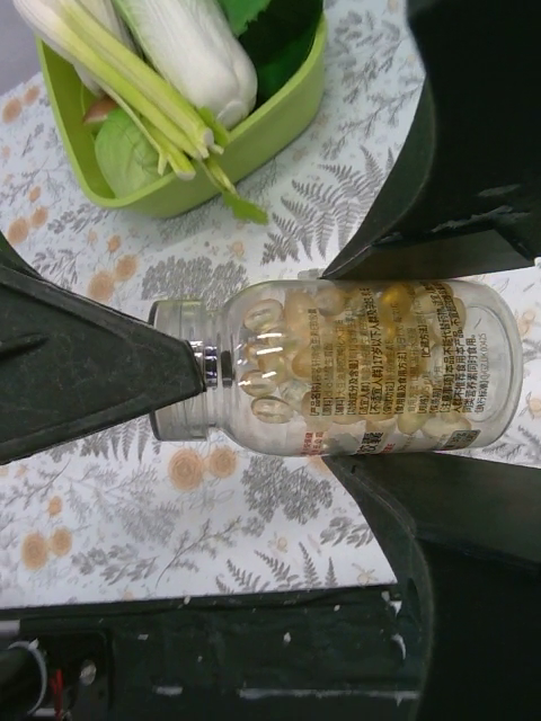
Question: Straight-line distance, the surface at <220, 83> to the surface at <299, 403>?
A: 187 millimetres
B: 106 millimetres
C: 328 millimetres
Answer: C

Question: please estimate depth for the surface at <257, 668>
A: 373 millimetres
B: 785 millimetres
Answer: A

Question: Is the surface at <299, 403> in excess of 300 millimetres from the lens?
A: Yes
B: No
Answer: B

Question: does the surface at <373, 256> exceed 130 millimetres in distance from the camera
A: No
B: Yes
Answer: A

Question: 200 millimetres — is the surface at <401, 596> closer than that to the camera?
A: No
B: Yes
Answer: A

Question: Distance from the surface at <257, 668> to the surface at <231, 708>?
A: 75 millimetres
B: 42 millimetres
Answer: B

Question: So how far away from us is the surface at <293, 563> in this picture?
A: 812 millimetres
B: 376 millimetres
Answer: B

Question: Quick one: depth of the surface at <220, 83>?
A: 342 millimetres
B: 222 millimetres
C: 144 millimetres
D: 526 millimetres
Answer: A

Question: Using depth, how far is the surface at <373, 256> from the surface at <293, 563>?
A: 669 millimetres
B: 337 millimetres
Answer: B

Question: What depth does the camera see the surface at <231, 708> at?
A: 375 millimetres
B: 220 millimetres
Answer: A

